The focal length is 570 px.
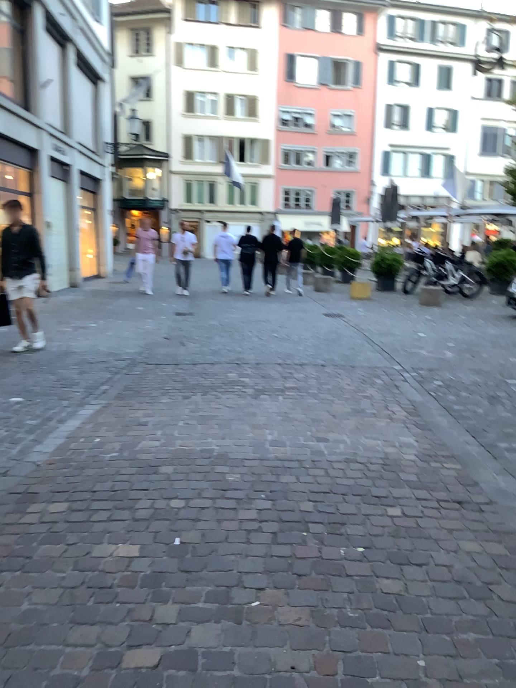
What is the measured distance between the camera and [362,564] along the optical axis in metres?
2.33

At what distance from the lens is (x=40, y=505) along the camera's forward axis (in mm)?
2904

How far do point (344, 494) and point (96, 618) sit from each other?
4.67ft

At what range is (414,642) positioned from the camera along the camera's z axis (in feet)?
6.17

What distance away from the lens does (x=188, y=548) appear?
95.7 inches

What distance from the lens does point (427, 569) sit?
2.31m

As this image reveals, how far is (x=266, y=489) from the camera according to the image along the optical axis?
119 inches

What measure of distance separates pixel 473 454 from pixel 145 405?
97.1 inches

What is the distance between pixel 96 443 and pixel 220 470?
3.20 feet

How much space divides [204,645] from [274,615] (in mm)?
274

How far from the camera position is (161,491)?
9.87 feet

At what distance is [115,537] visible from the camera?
254cm

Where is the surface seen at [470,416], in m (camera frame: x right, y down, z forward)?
(1.68, 0.63, 4.52)

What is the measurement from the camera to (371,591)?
215 centimetres

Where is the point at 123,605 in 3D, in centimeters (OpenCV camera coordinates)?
(-48, 96, 205)

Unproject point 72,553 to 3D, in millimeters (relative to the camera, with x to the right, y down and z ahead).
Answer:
(-774, 912, 2412)
